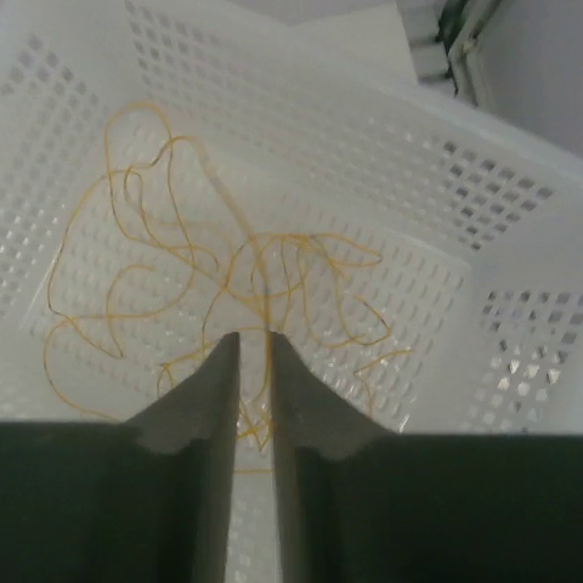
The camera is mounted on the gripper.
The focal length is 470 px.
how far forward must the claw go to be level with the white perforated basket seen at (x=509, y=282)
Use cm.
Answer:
10.9 centimeters
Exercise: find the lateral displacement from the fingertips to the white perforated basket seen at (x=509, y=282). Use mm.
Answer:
159 millimeters right
